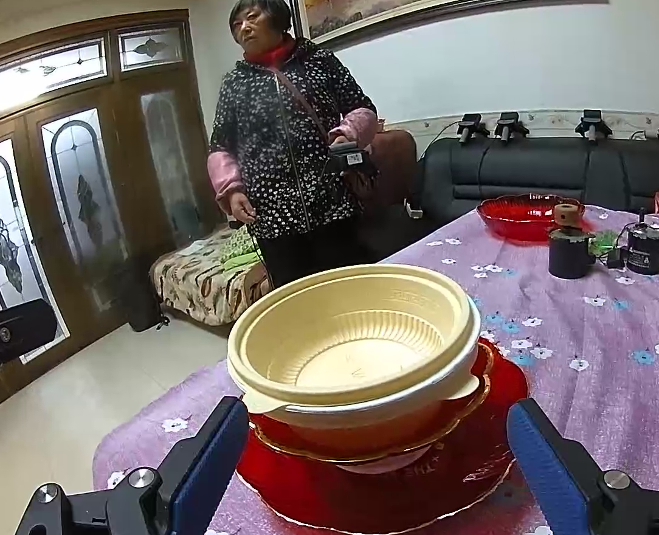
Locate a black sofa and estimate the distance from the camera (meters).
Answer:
(596, 171), 1.178 meters

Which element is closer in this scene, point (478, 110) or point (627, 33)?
point (627, 33)

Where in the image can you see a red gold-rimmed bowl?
(359, 444)

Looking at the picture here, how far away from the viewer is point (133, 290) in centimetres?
259.1

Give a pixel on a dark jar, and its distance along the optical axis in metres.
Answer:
(569, 250), 0.409 metres

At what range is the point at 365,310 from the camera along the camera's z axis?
27.9 centimetres

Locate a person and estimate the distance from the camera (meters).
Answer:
(286,146), 1.062 meters

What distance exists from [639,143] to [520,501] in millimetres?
1647

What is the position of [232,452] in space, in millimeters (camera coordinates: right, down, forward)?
(-30, 53, 98)

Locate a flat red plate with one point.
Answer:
[383, 493]

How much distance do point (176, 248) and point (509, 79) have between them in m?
2.806

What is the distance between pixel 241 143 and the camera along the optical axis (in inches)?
44.41

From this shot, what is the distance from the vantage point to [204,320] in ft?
7.131

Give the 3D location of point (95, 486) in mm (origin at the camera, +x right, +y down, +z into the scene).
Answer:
(-217, 184, 241)

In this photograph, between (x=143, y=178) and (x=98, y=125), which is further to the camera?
(x=143, y=178)

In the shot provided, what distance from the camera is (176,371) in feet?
6.274

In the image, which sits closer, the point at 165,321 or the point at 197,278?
the point at 197,278

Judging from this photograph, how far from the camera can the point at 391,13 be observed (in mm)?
1738

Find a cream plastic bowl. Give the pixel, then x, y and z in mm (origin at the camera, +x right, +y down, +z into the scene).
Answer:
[353,347], at (17, 58, 265)

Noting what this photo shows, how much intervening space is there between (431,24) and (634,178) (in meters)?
1.287

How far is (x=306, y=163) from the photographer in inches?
42.31

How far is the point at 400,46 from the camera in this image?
182.1cm

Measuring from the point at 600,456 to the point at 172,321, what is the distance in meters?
2.748
